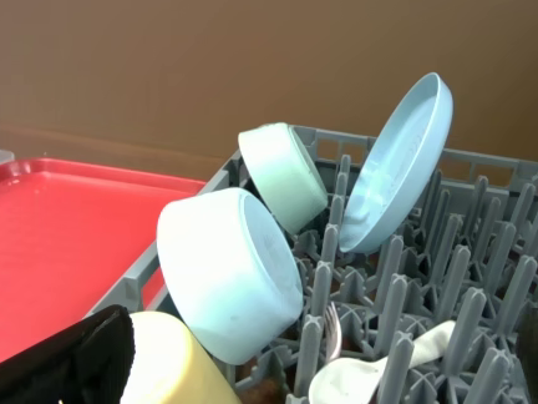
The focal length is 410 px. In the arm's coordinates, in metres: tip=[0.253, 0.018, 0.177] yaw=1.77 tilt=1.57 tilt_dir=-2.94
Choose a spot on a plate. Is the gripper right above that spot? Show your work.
Plate: pixel (395, 160)
Going straight down, the gripper lands: below the picture
Offset right in the picture ≈ 0.079 m
Offset up in the picture ≈ 0.321 m
Picture right, in the arm's axes = (cos(yaw), sin(yaw)) = (cos(1.77), sin(1.77)) = (-0.198, 0.980)
Picture up, in the arm's axes = (-sin(yaw), cos(yaw)) = (-0.980, -0.198)
Move = offset right × picture right + offset up × picture up = 0.079 × (-0.198, 0.980) + 0.321 × (-0.980, -0.198) = (-0.330, 0.014) m
Target = tip + move = (0.253, 0.018) + (-0.330, 0.014) = (-0.077, 0.032) m
Length of the move = √((-0.330)² + 0.014²) = 0.330 m
Lined up (within 0.02 m)? 0.330 ≥ 0.02, so no
